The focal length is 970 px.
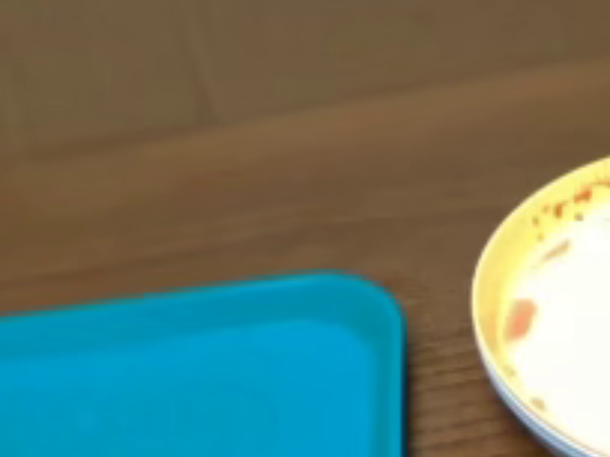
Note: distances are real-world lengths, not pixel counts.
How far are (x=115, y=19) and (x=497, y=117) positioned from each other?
0.254 metres

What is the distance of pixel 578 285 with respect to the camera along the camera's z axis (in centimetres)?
38.6

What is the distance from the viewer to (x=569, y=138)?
20.27 inches

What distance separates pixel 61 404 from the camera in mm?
424

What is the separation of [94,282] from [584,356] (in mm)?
262

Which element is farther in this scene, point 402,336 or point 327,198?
point 327,198

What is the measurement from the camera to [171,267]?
503 millimetres

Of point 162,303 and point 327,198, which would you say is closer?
point 162,303

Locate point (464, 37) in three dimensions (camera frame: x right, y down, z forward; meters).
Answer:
(0.101, -0.120, 0.598)

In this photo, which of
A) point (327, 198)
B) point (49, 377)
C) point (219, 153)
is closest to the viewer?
point (49, 377)

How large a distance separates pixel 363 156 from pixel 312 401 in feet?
0.677

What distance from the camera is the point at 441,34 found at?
0.599 meters

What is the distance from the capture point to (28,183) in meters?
0.639

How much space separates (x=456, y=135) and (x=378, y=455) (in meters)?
0.251

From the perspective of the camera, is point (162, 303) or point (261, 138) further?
point (261, 138)

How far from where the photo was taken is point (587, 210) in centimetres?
41.3

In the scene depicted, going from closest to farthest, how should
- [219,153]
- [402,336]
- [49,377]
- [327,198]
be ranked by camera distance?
1. [402,336]
2. [49,377]
3. [327,198]
4. [219,153]

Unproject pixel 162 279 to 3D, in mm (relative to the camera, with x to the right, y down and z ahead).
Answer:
(-71, 25, 496)

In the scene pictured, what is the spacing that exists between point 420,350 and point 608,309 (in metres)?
0.076

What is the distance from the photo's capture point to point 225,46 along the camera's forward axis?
2.038 feet

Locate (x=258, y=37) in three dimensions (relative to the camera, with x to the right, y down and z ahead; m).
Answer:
(-0.029, -0.123, 0.616)

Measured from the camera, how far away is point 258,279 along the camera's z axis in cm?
47.4

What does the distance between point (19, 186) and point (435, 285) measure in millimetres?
322
